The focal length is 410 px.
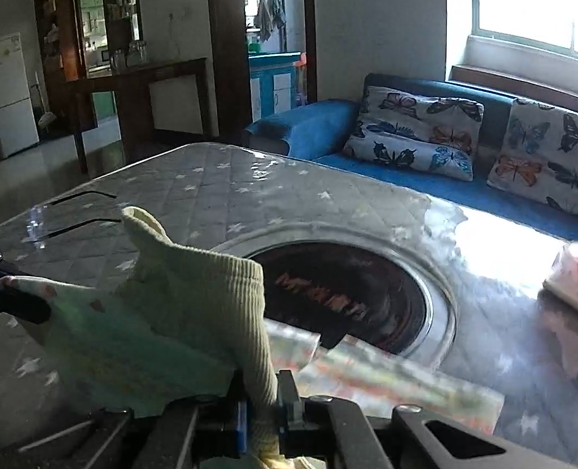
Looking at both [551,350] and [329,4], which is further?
[329,4]

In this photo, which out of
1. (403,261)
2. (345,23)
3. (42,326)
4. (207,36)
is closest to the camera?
(42,326)

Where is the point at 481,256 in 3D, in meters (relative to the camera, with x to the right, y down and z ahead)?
(0.259, 0.023, 0.501)

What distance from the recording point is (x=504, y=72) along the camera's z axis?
2.09m

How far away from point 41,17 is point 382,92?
443.0 centimetres

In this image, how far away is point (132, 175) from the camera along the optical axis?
79.1cm

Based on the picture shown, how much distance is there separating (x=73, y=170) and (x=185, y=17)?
1.59 meters

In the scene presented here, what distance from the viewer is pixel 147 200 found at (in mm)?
673

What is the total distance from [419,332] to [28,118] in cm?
484.6

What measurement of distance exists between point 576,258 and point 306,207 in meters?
0.40

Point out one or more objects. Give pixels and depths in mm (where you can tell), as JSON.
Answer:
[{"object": "grey quilted star cover", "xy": [206, 178], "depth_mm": 750}, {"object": "round black inset", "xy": [342, 298], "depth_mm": 433}, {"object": "garment", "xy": [174, 303]}, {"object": "patterned cloth", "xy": [396, 379], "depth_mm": 318}]

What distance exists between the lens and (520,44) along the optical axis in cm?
202.9

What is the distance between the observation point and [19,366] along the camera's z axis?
33.0cm

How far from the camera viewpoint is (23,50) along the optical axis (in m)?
3.85

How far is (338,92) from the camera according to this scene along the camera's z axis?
88.75 inches

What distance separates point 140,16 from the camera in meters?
2.90

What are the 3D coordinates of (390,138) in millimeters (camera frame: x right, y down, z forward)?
(464, -444, 1787)

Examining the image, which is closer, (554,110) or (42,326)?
(42,326)
